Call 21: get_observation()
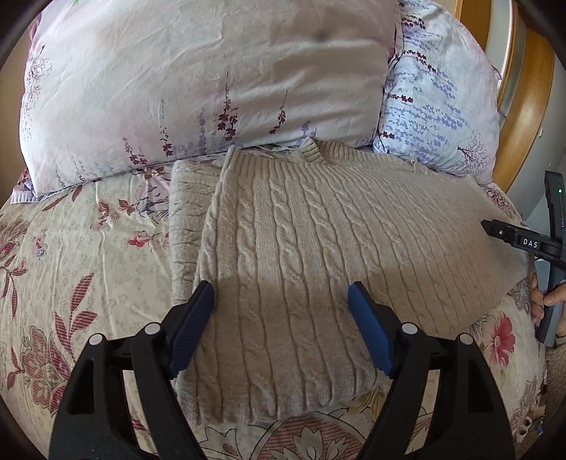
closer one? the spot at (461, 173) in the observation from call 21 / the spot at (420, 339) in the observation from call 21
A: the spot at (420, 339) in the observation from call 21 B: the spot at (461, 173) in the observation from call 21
A: the spot at (420, 339) in the observation from call 21
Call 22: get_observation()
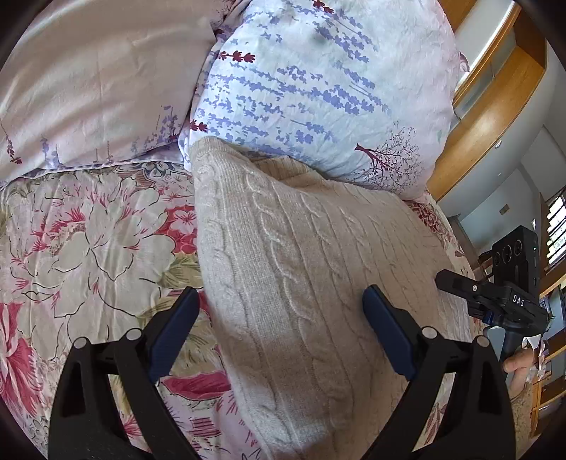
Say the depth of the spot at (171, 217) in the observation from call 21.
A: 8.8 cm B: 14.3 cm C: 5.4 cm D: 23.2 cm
B: 14.3 cm
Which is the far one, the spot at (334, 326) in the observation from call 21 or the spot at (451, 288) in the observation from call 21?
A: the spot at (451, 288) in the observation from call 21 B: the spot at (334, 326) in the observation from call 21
A: the spot at (451, 288) in the observation from call 21
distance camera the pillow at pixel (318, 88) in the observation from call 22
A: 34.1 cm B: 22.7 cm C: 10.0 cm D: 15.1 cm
D: 15.1 cm
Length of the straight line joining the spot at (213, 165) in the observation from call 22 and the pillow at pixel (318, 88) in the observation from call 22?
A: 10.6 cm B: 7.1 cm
A: 10.6 cm
